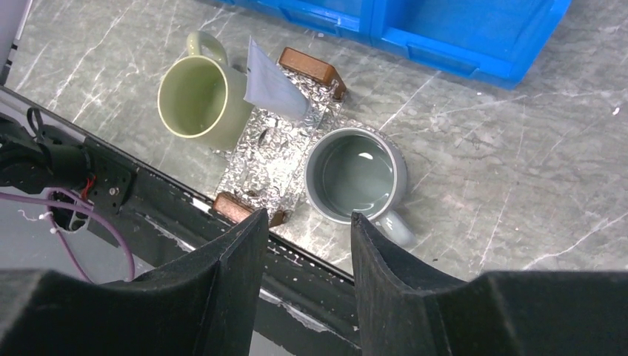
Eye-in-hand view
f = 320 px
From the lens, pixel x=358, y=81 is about thirty-nine centimetres away.
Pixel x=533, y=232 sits thirty-four centimetres from the camera.
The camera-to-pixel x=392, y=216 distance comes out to thirty centimetres.
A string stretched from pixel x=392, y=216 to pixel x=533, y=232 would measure seventeen centimetres.
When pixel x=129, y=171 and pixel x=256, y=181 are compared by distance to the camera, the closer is pixel x=256, y=181.
